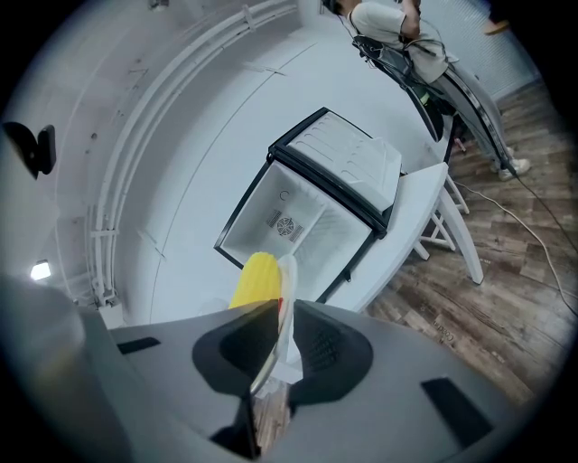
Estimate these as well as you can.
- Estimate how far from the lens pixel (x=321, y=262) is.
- 645 millimeters
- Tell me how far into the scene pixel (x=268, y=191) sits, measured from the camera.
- 562 millimeters
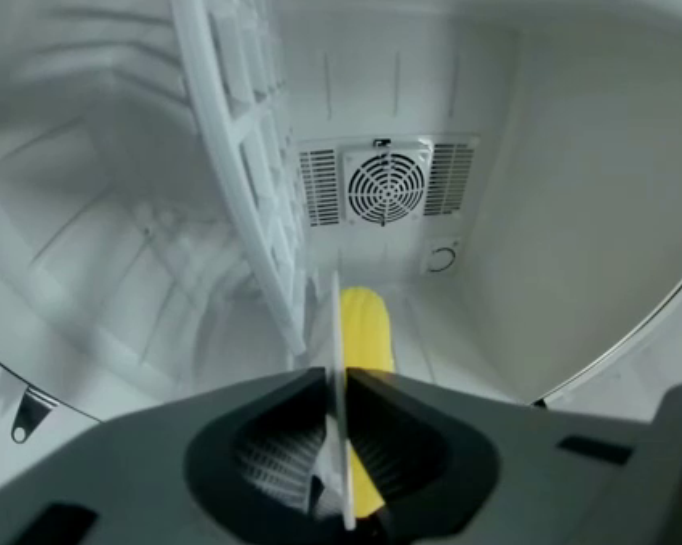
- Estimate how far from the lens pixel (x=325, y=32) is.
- 134 millimeters
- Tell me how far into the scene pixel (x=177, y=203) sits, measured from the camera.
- 226 millimeters
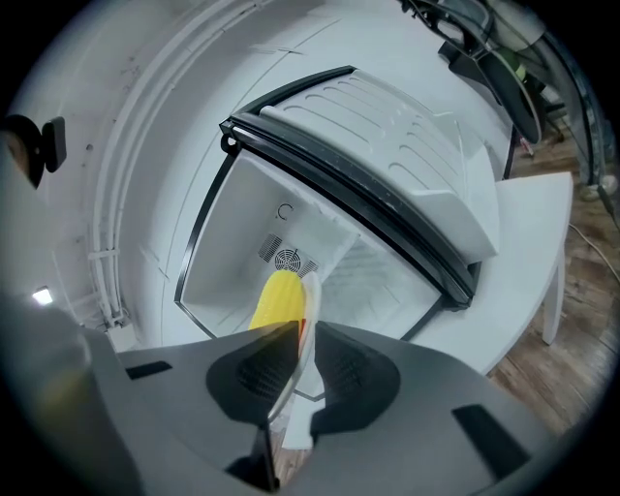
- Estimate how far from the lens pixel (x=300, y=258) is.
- 434 millimeters
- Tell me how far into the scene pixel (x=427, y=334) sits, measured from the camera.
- 204 millimeters
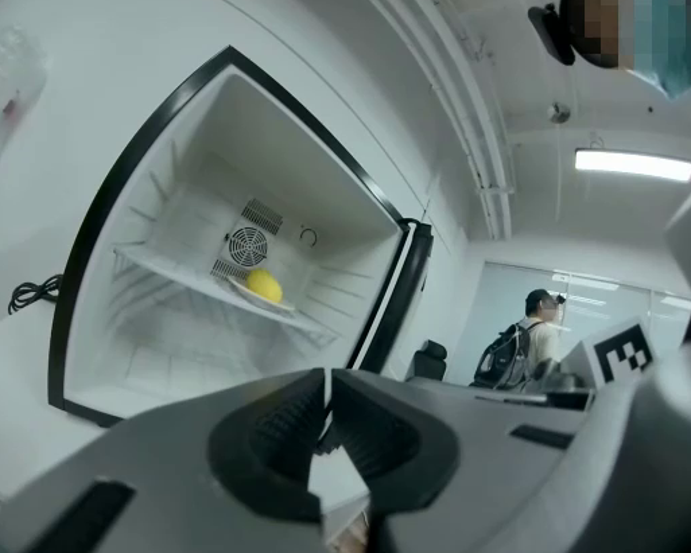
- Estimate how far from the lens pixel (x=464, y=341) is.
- 2587 millimeters
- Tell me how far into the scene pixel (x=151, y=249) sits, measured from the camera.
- 266 millimeters
